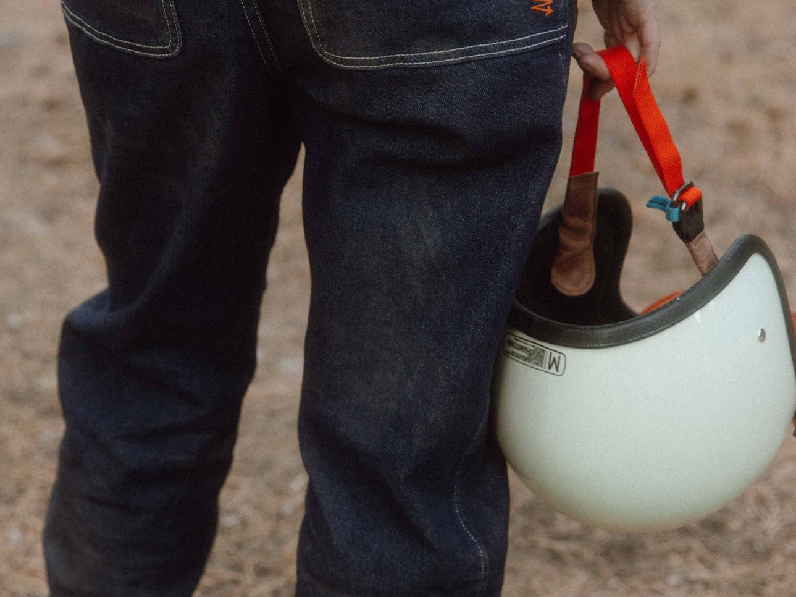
### From where this photo was taken, how far away is the cream open-face helmet? (Unit: feet)
around 4.3 ft

